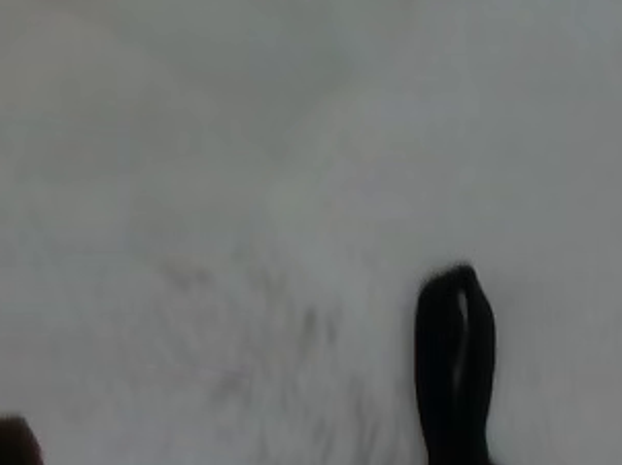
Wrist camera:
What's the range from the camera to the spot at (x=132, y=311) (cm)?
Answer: That's 27.0 centimetres.
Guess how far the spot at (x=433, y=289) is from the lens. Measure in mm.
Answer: 282 millimetres from the camera.
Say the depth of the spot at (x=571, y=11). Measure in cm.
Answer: Close to 32.9 centimetres.
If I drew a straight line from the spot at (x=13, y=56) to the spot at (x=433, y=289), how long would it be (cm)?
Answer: It comes to 11.5 centimetres.
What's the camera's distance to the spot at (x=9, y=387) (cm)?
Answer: Close to 25.8 centimetres.
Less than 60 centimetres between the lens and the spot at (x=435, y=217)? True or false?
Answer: true
